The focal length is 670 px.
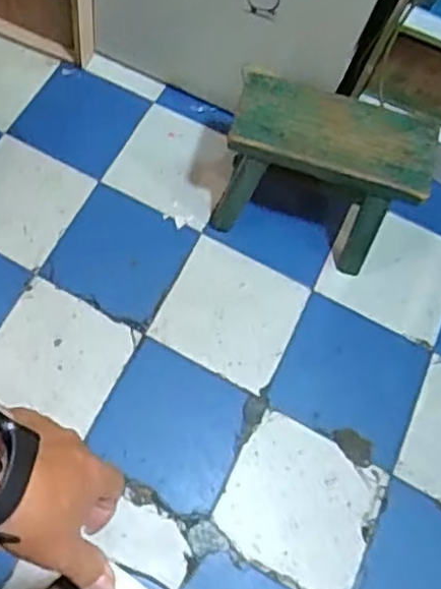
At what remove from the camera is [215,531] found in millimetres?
1218

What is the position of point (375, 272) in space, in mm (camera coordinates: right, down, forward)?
(308, -54, 1427)

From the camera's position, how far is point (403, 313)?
140.8 centimetres

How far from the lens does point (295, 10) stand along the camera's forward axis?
119.9 cm

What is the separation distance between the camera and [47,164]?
4.500ft

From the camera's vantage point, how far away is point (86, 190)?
1.365 meters

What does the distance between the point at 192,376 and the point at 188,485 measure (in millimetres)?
185

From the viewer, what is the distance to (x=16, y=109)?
4.697ft

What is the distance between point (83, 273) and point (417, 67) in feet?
2.519

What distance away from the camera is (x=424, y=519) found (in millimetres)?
1279

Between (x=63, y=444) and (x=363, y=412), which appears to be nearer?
(x=63, y=444)

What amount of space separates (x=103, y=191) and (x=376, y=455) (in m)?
0.711

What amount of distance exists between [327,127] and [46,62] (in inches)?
27.52

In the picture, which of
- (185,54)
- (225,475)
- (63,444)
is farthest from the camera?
(185,54)

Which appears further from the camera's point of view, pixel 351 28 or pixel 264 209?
pixel 264 209

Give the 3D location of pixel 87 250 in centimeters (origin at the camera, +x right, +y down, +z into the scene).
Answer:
(-26.8, -8.9, 133.4)

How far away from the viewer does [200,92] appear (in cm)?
148.3

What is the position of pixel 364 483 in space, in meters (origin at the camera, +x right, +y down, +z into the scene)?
(0.240, 0.316, 1.286)

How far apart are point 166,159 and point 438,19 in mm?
595

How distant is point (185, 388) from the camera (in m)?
1.280

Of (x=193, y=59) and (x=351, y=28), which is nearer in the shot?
(x=351, y=28)

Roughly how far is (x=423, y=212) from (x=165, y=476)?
765mm

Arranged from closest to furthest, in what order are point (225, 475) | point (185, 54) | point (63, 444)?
point (63, 444)
point (225, 475)
point (185, 54)
